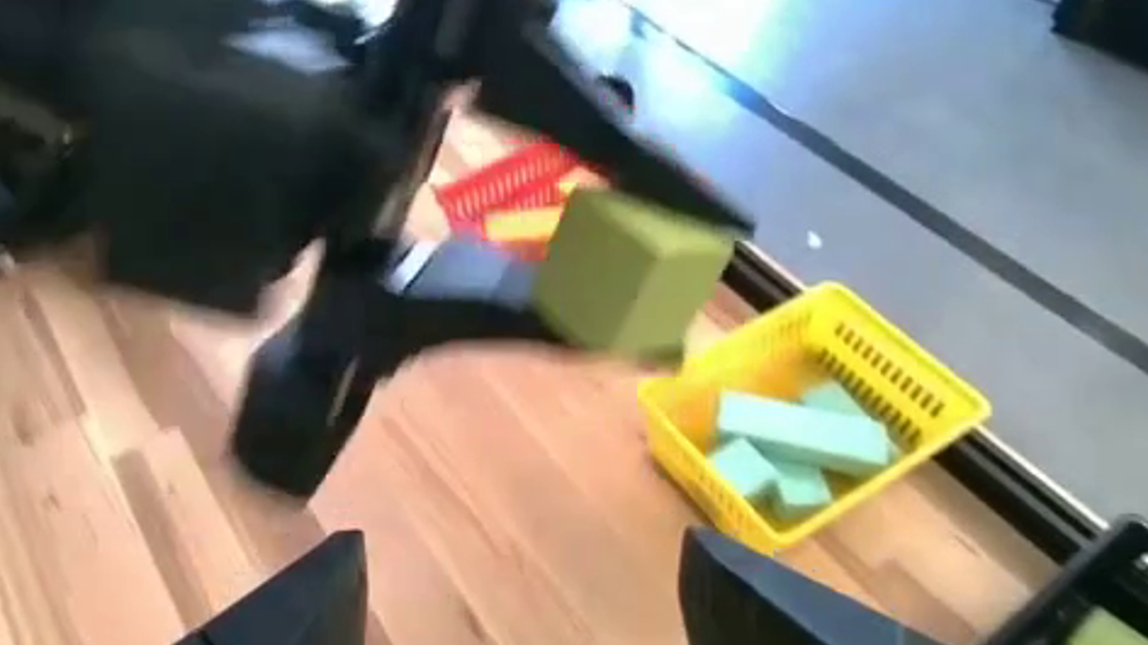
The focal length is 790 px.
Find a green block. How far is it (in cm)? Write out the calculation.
Location: (633, 259)
Endpoints: (604, 349), (655, 207)
Span in the image = sqrt((655 - 604)^2 + (349 - 207)^2) = 151 px
Real span ≈ 4.2 cm
Depth = focal length * real span / span in the image = 790 * 4.2 / 151 = 22.0 cm
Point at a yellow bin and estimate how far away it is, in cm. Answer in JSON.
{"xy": [818, 339], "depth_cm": 48.0}
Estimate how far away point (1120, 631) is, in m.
0.378
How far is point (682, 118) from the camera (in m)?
2.149
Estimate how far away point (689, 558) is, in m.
0.102
